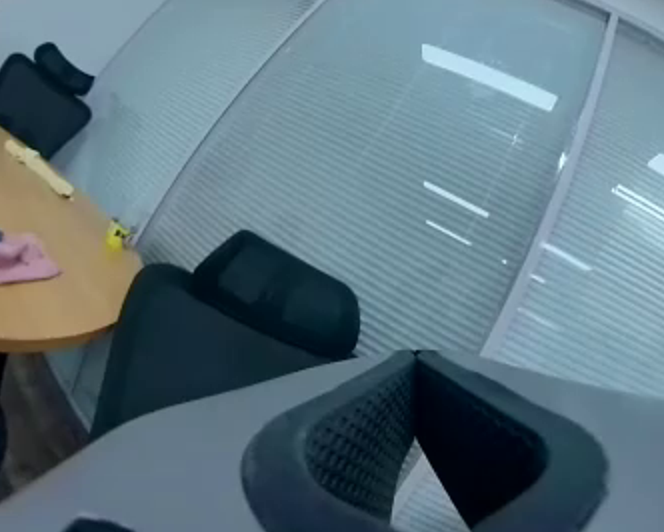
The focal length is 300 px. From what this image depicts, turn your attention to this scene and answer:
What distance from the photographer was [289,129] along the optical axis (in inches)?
35.45

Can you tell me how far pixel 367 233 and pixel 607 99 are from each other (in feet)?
2.91

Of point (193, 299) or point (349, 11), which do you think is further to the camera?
point (349, 11)

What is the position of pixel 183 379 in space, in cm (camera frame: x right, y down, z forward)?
(-26.4, 20.1, 53.1)

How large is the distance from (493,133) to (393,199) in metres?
0.36

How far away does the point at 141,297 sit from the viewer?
532 mm

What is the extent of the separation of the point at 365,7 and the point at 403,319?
1.13 metres

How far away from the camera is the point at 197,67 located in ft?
3.50

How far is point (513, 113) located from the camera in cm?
70.2

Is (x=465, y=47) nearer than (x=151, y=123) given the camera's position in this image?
Yes

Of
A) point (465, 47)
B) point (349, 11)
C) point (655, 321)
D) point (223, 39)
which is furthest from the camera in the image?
point (223, 39)

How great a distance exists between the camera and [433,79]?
78.6cm

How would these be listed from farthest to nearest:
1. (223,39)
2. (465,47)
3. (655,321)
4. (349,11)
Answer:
(223,39)
(349,11)
(465,47)
(655,321)

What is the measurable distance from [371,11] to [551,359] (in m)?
1.30

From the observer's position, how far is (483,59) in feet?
2.44

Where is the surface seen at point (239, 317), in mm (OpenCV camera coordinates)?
(-183, 102, 617)

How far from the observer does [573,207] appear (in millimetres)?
619

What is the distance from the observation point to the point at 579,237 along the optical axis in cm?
61.0

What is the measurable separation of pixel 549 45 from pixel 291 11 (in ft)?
3.37

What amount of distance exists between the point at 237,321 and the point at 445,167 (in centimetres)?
63.4

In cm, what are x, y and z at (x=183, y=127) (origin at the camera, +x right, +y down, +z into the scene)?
(-56.8, -47.9, 102.5)

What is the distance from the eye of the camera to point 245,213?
90.6 centimetres

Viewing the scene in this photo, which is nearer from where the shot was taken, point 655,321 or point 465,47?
point 655,321
